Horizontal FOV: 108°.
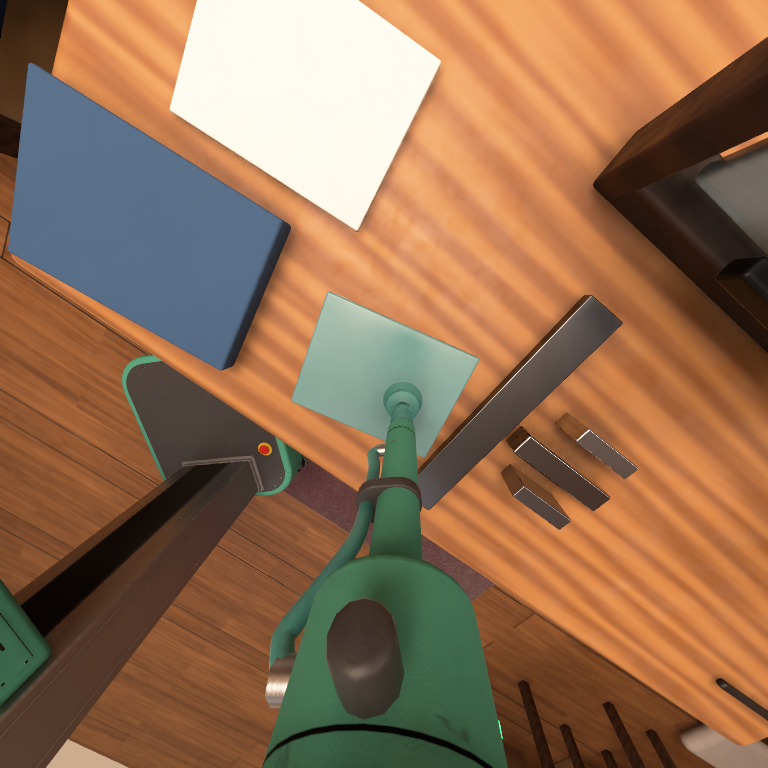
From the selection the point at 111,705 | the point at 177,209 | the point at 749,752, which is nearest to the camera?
the point at 177,209

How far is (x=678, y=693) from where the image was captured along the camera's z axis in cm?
48.4

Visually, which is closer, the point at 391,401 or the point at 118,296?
the point at 391,401

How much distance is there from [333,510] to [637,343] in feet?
4.236

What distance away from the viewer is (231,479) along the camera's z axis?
32.57 inches

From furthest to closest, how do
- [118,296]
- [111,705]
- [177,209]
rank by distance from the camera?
[111,705], [118,296], [177,209]

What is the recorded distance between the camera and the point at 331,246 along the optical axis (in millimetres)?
311

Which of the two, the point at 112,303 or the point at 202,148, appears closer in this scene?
the point at 202,148

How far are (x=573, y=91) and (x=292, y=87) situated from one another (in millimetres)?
264

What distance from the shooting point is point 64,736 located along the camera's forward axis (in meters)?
0.413

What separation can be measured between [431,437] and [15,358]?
193.2cm

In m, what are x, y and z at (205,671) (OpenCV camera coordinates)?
(-1.168, 1.881, 1.804)

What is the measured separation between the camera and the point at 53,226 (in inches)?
11.87

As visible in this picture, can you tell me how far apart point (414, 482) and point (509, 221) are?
299mm

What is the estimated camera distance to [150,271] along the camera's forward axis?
30.8 cm

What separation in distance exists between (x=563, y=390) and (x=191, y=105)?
50.6cm

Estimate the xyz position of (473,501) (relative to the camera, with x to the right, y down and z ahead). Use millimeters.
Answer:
(129, 170, 398)

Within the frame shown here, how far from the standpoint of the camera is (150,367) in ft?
2.833

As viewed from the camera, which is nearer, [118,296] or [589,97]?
[589,97]

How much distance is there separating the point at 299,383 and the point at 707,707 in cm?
90.0

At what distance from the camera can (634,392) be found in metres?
0.333

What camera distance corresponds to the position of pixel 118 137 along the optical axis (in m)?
0.271

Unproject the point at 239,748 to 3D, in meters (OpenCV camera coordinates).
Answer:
(-1.082, 2.729, 2.064)
